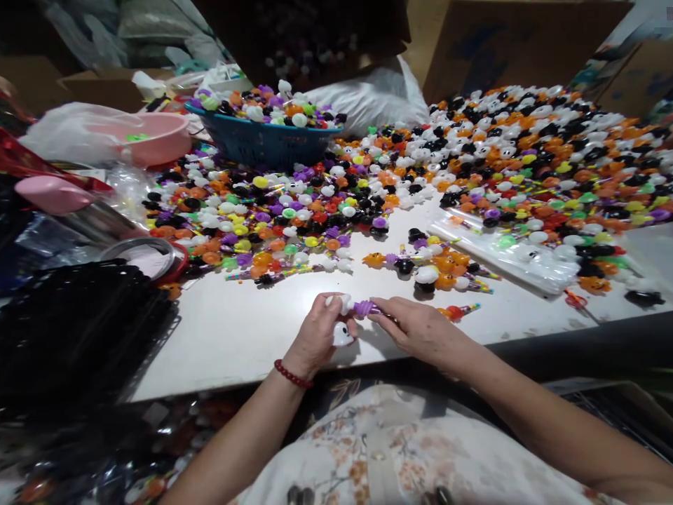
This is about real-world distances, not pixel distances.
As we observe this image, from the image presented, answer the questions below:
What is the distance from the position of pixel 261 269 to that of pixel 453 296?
39.5cm

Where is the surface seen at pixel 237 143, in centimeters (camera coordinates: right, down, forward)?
(-22.9, -33.9, 53.0)

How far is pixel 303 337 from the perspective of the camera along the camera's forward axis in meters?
0.291

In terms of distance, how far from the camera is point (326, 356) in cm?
30.3

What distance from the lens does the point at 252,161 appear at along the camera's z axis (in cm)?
57.2

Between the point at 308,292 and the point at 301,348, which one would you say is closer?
the point at 301,348

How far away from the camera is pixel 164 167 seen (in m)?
0.746

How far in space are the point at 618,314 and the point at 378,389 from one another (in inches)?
19.76

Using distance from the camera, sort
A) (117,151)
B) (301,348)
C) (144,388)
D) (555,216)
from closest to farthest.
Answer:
(301,348) → (144,388) → (555,216) → (117,151)

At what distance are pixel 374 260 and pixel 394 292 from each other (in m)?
0.097

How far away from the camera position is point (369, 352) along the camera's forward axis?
0.362 m

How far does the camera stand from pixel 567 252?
17.20 inches

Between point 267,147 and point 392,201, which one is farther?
point 392,201

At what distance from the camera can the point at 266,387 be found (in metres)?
0.274

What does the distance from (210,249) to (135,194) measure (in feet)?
1.053

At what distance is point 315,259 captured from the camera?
0.495 metres

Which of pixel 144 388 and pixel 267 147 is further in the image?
pixel 267 147

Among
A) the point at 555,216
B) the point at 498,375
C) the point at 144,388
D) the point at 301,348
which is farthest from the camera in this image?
the point at 555,216

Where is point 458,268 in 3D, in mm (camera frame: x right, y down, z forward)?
(260, 45, 462)

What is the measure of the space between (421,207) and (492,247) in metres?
0.235

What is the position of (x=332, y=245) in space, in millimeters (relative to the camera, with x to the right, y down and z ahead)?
(-7, -19, 474)

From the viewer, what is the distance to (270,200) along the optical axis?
1.761ft

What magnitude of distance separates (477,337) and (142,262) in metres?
0.672
